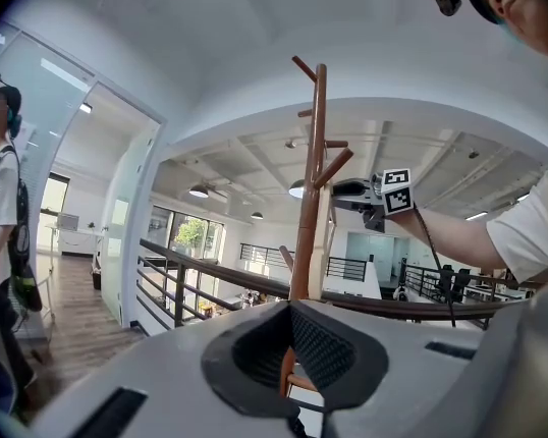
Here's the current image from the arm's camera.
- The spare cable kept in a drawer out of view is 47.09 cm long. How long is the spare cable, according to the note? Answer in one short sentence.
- The spare cable is 47.09 cm long.
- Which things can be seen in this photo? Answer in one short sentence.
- In view are a wooden stand with pegs, a dark gripper, a device with a black-and-white marker, railings, ceiling lamps, a glass door and people.
- Say how much deeper the spot at pixel x=250, y=261 sits than the rack near x=312, y=190. Give it in feet.
- That's about 23ft.
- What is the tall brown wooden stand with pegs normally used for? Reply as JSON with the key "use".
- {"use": "hanging coats, hats and bags"}
- how far between the spot at pixel x=406, y=138 and the rack near x=312, y=190
Give it in feet.
- Roughly 12ft.
- Give the depth of the spot at pixel x=154, y=240 relative to the camera. Give it in feet.
- It's about 15ft away.
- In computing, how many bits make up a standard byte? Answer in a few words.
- Eight bits
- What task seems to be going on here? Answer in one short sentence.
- Someone seems to be using hand-held grippers at a wooden stand with pegs, perhaps to hang something up or take it off.
